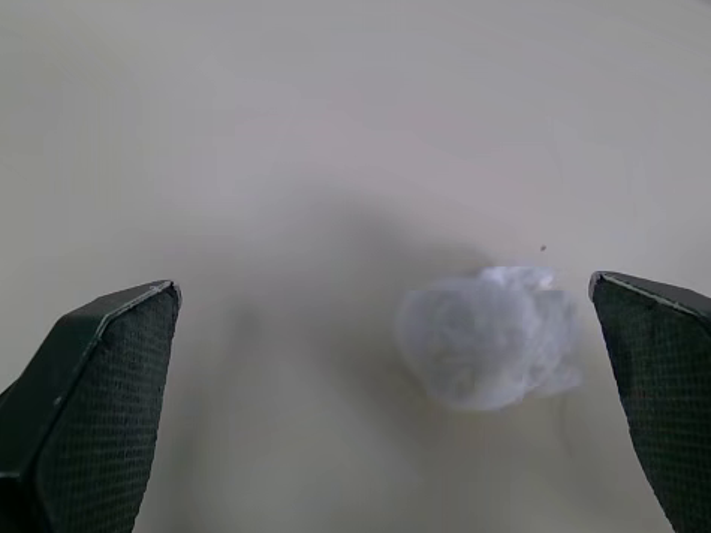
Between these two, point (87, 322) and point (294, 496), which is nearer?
point (87, 322)

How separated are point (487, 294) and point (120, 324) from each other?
0.234 feet

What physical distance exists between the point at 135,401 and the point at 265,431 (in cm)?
3.8

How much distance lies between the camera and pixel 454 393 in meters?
0.116

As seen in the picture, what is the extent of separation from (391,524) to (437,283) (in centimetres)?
5.8

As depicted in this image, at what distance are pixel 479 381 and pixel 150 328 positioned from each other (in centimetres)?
6.2

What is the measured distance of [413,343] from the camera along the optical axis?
0.123 metres

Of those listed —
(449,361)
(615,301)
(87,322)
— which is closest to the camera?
(87,322)

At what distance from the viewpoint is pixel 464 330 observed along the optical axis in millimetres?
116

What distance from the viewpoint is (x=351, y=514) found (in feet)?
0.345

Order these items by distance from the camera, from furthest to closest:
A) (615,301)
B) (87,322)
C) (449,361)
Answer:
1. (449,361)
2. (615,301)
3. (87,322)

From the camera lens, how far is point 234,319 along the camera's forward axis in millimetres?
127

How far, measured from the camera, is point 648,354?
0.086 meters

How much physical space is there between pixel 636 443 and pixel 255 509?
0.063 metres

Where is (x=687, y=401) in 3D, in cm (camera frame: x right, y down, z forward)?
(4.2, 1.7, 7.6)

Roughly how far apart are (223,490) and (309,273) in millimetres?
54

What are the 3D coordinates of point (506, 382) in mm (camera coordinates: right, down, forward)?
(29, 22, 113)

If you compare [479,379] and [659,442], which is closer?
[659,442]

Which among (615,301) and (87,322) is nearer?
(87,322)

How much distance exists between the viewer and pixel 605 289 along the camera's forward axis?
100mm

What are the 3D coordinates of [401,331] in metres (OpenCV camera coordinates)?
(0.010, 0.014, 0.127)

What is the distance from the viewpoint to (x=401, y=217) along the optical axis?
0.510 feet

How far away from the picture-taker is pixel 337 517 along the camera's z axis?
104 millimetres
